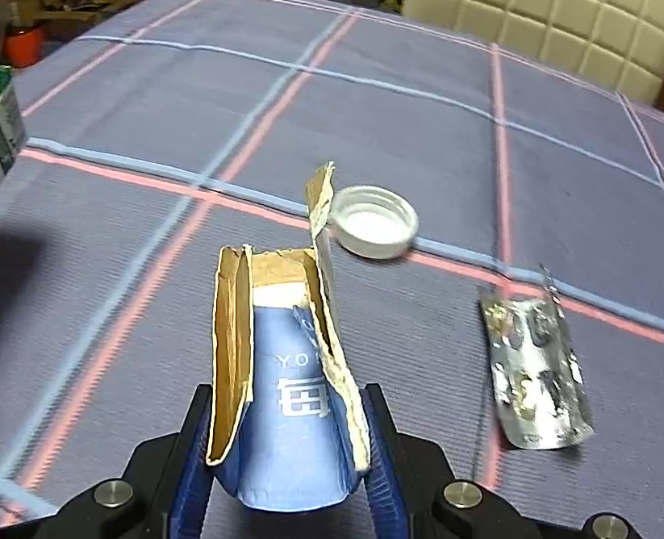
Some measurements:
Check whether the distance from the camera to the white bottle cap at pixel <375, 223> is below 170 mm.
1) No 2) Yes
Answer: 1) No
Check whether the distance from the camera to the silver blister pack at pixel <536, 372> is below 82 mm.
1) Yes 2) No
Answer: 2) No
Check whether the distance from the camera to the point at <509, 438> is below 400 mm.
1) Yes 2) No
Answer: 1) Yes
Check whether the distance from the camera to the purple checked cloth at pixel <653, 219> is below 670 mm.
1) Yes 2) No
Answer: 1) Yes
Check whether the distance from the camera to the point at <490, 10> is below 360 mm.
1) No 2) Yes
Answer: 1) No
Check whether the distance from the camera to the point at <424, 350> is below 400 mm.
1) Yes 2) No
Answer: 1) Yes
